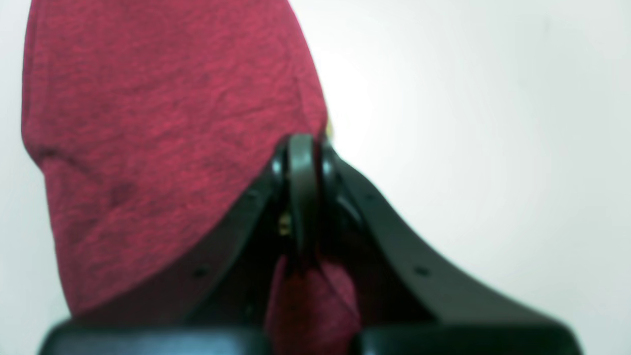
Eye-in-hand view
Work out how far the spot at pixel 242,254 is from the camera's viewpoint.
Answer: 66 mm
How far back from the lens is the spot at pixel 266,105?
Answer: 125 mm
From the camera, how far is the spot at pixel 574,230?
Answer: 104 mm
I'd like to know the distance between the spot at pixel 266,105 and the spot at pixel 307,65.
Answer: 26 mm
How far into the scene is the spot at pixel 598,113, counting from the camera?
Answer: 113 mm
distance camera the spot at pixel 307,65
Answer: 125 mm
